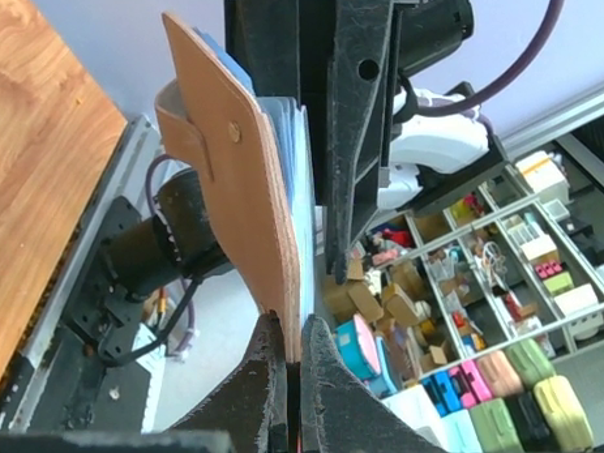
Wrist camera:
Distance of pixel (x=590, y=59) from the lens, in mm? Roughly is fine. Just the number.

753

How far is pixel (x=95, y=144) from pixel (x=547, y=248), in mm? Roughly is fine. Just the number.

4616

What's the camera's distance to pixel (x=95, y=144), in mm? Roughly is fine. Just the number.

617

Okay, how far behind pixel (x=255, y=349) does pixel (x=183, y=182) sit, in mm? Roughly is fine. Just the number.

357

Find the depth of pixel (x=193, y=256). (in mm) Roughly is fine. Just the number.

471

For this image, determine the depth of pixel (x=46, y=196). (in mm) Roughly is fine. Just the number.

493

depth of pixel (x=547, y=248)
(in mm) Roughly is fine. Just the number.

4640

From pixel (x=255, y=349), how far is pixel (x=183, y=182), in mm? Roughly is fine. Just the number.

374

